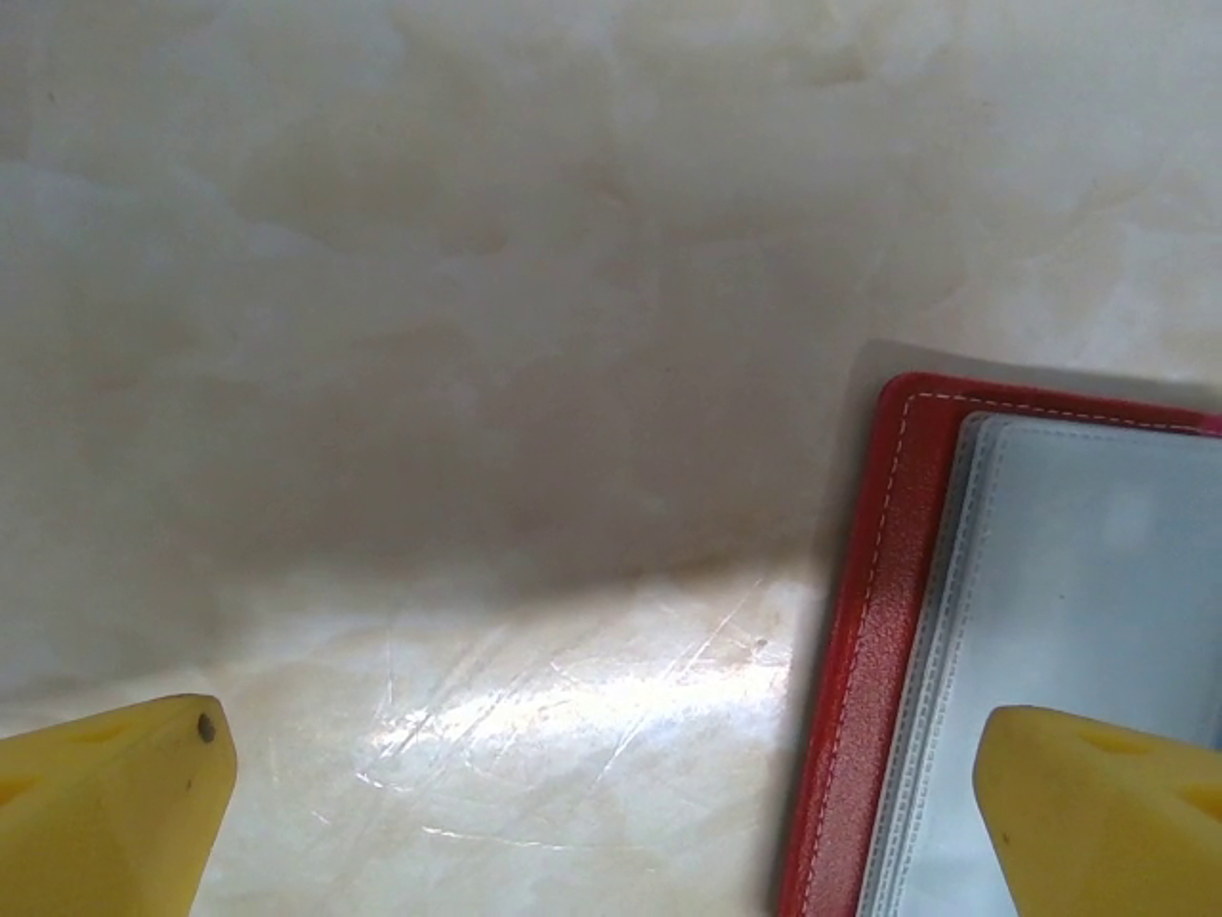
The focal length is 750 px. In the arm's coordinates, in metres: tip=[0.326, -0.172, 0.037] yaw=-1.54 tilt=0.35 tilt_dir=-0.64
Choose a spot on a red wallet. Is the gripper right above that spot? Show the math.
Red wallet: at (923, 409)
Where the gripper would land: (570, 657)
Offset right in the picture ≈ 0.052 m
Offset up in the picture ≈ 0.038 m
Picture right, in the arm's axes = (cos(yaw), sin(yaw)) = (cos(-1.54), sin(-1.54)) = (0.031, -1.000)
Picture up, in the arm's axes = (-sin(yaw), cos(yaw)) = (1.000, 0.031)
Move = offset right · picture right + offset up · picture up = 0.052 · (0.031, -1.000) + 0.038 · (1.000, 0.031) = (0.040, -0.051) m
Goal = tip + move = (0.326, -0.172) + (0.040, -0.051) = (0.366, -0.223) m
Distance to move = √(0.040² + (-0.051)²) = 0.065 m
Lined up (within 0.02 m)? 0.065 ≥ 0.02, so no
